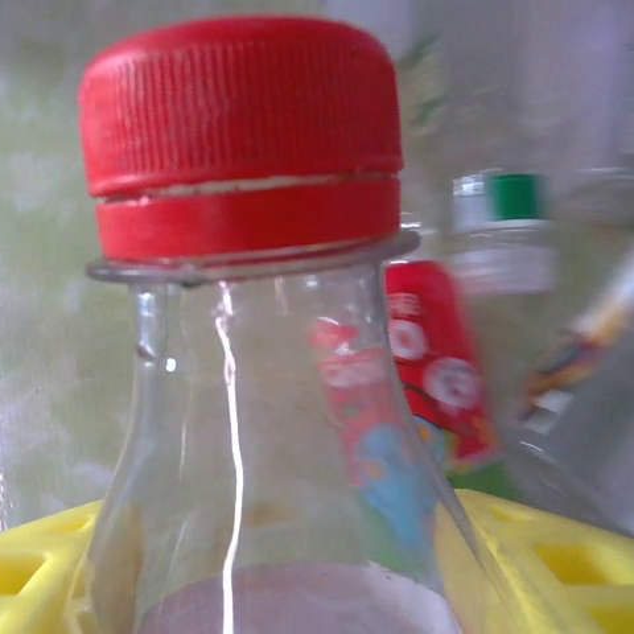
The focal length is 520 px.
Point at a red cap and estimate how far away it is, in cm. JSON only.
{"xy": [231, 99], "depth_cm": 5.8}
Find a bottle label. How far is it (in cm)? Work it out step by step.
Pixel: (431, 344)
Edges: (409, 263), (466, 470)
Apparent span = √((466 - 409)² + (470 - 263)²) = 215 px
True span ≈ 7.9 cm
Distance from the camera = focal length × true span / apparent span = 520 × 7.9 / 215 = 19.1 cm
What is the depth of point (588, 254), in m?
0.262
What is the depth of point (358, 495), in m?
0.069
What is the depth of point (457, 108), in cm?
25.5
